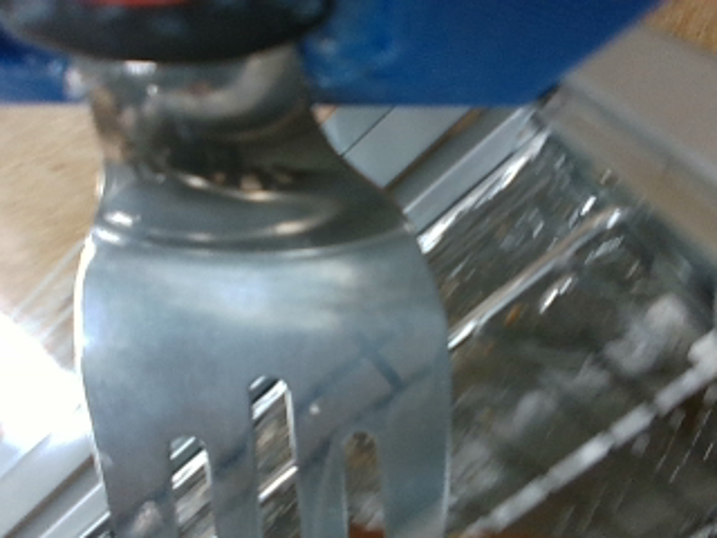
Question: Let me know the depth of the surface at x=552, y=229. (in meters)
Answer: 0.188

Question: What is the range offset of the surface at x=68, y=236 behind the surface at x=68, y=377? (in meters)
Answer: 0.044

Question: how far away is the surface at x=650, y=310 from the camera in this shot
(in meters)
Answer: 0.217

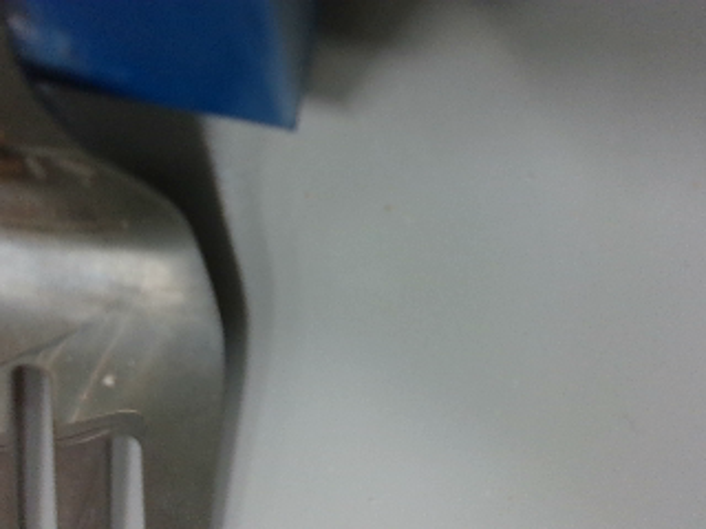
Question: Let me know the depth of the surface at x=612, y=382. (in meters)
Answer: 0.082

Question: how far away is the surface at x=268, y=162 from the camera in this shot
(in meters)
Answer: 0.072

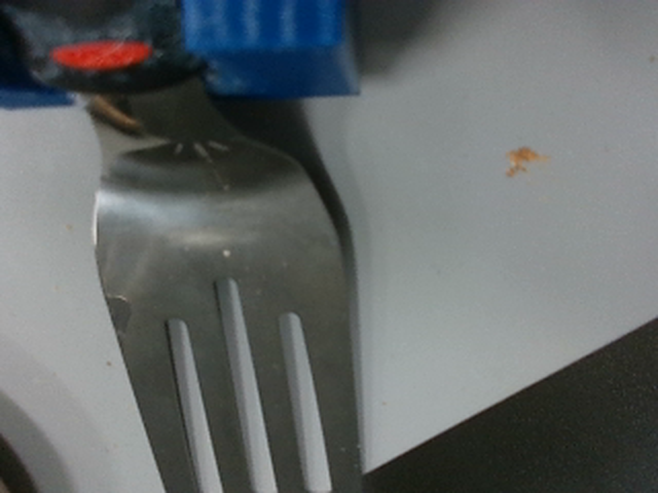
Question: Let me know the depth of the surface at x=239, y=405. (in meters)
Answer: 0.123

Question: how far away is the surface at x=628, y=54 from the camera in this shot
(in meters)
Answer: 0.093

